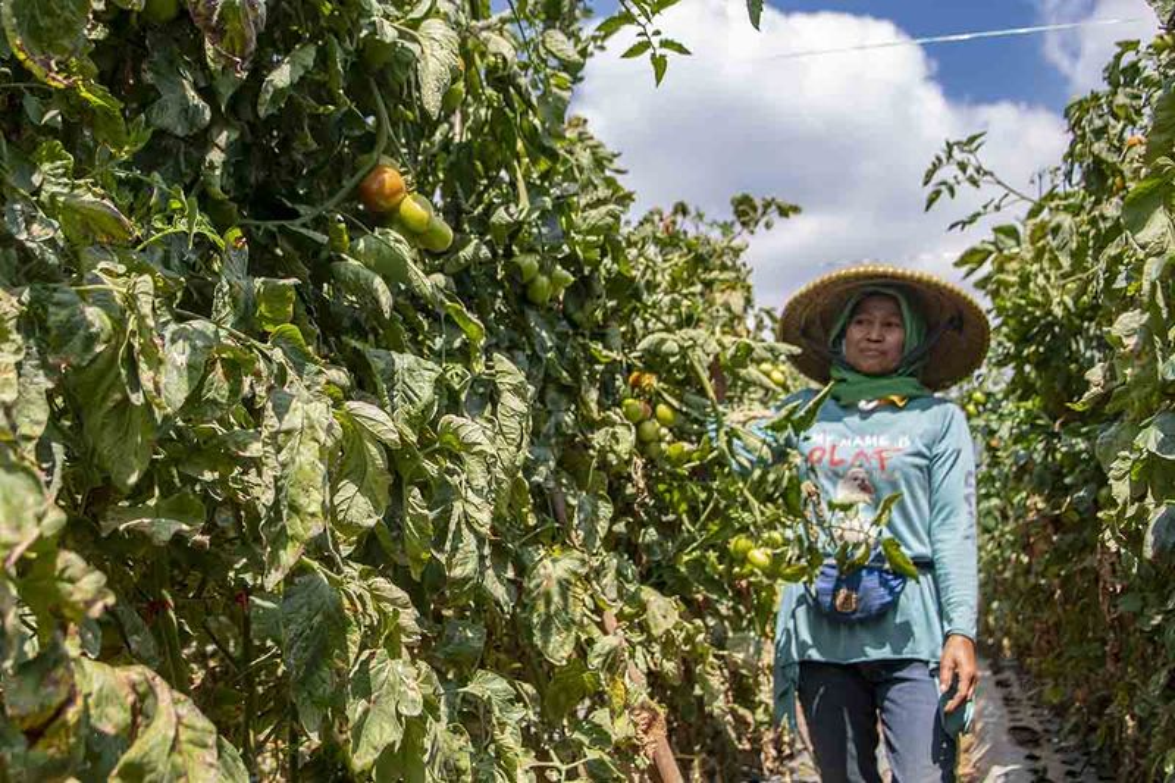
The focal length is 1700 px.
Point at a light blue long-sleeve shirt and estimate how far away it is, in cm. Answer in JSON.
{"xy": [917, 523], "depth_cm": 370.1}
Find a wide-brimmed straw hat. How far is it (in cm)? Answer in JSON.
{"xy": [923, 296], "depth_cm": 400.1}
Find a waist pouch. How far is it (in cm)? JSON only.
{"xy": [855, 591], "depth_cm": 366.9}
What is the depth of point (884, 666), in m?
3.683
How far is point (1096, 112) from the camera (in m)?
4.386
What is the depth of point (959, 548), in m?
3.628
